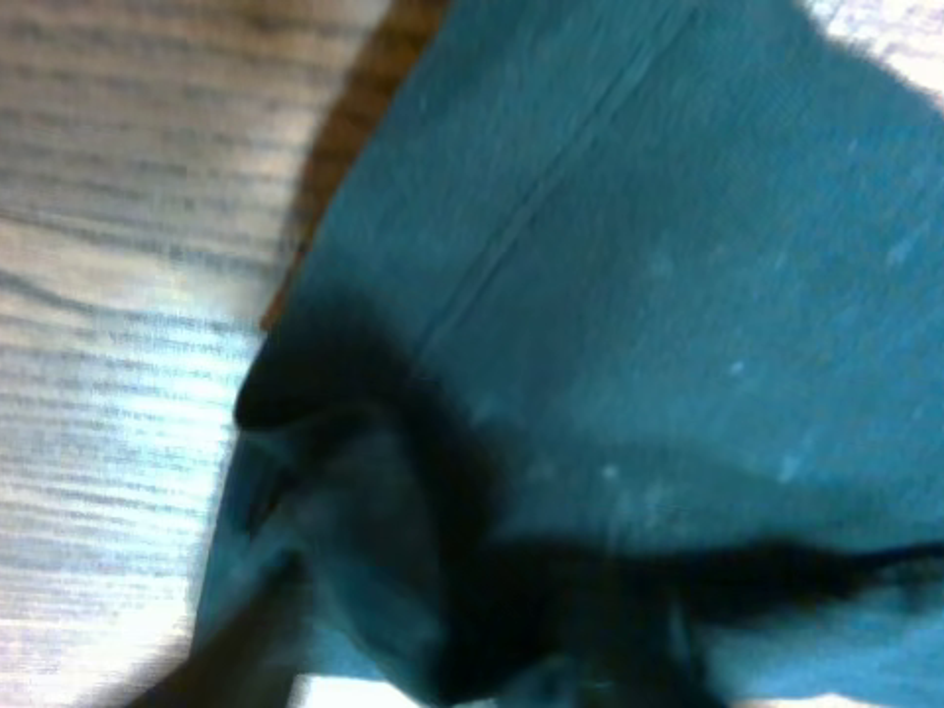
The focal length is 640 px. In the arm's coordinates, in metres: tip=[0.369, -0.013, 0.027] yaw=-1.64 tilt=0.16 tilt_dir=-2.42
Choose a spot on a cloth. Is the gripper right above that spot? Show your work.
Cloth: pixel (707, 272)
Where the gripper would land: (420, 463)
Error right in the picture ≈ 0.049 m
Error up in the picture ≈ 0.035 m
Picture right, in the arm's axes = (cos(yaw), sin(yaw)) = (cos(-1.64), sin(-1.64)) = (-0.069, -0.998)
Picture up, in the arm's axes = (-sin(yaw), cos(yaw)) = (0.998, -0.069)
Move = error right × picture right + error up × picture up = 0.049 × (-0.069, -0.998) + 0.035 × (0.998, -0.069) = (0.032, -0.051) m
New position = tip + move = (0.369, -0.013) + (0.032, -0.051) = (0.401, -0.064) m
Distance to move = √(0.032² + (-0.051)²) = 0.060 m
Lined up (within 0.02 m)? 0.060 ≥ 0.02, so no
